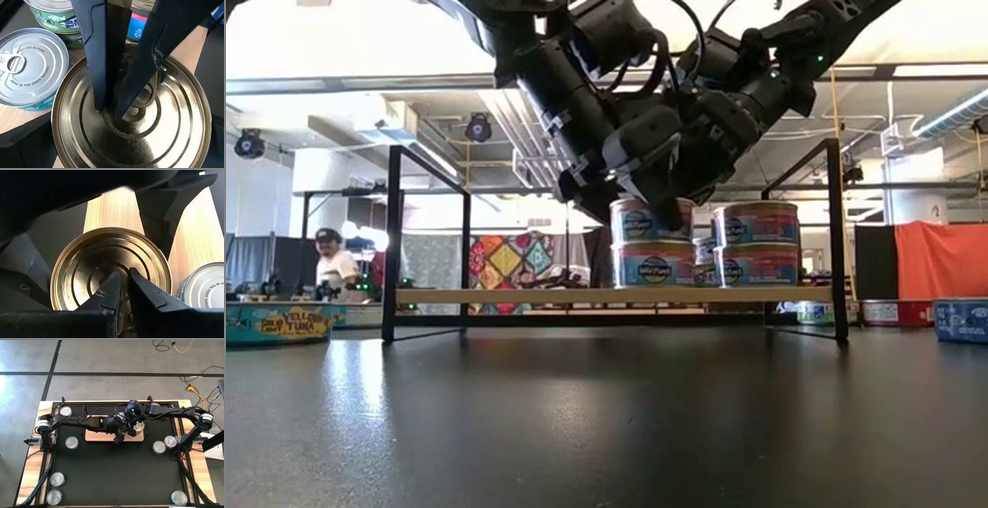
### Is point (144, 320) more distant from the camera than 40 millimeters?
yes

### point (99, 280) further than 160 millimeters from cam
no

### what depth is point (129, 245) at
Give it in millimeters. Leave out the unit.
113

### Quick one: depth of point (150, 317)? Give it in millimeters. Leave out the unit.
64

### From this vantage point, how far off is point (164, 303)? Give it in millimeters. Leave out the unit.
62

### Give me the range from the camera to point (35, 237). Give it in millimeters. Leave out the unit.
219

